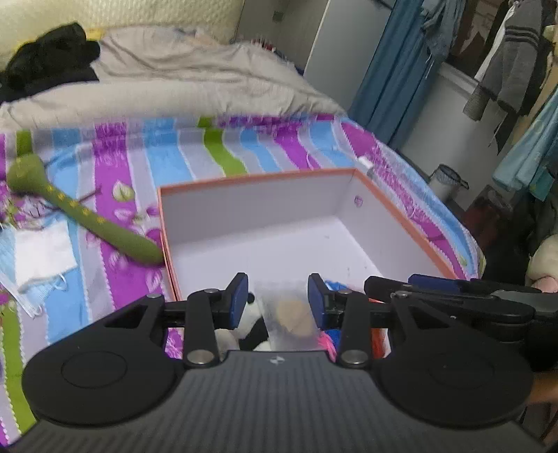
the spot at pixel (155, 90) farther than the green plush snake at pixel (84, 216) by (cm)	21.0
sensor-to-orange-rimmed white box at pixel (349, 174) distance (cm)	45.8
distance from the orange-rimmed white box at pixel (349, 174) to the black-and-white plush at pixel (256, 331) (cm)	31.7
the spot at pixel (218, 220)–the green plush snake at pixel (84, 216) distance (cm)	23.6
the black-and-white plush at pixel (256, 331) z-depth (cm)	26.9
farther from camera (the spot at pixel (484, 185) vs the spot at pixel (113, 165))	spot at pixel (484, 185)
depth to the spot at pixel (218, 220) (cm)	39.4
the spot at pixel (454, 265) camera distance (cm)	47.8
